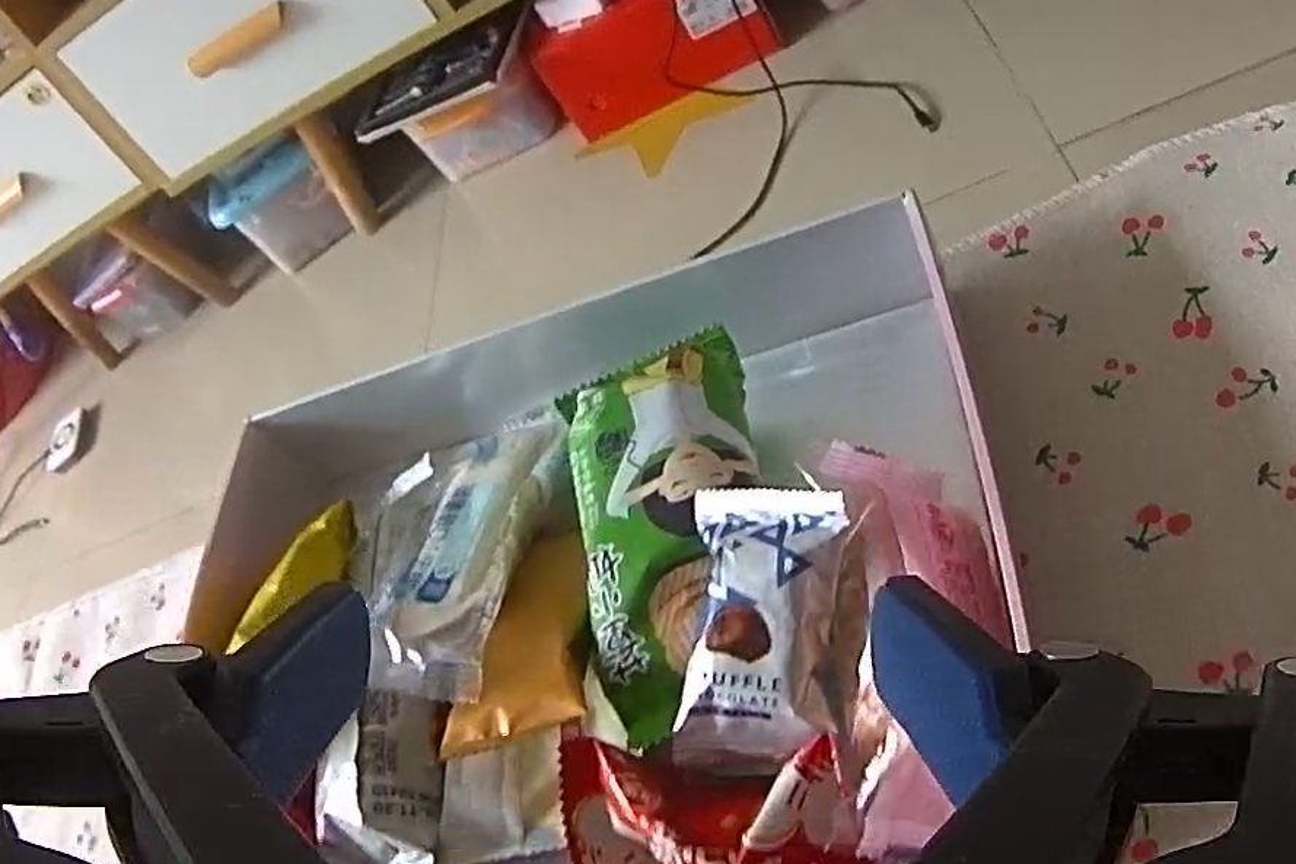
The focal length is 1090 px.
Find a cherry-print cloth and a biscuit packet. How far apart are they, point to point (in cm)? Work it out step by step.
Cherry-print cloth: pixel (1293, 401), depth ≈ 24.8 cm
Biscuit packet: pixel (751, 684), depth ≈ 23.4 cm
Gap across the image ≈ 16.0 cm
Depth gap = 24.8 − 23.4 = 1.4 cm
Straight-line distance = √(gap across the image² + depth gap²) = √(16.0² + 1.4²) = 16.1 cm
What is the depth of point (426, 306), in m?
1.087
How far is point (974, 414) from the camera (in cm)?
24.9
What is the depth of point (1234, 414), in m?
0.257
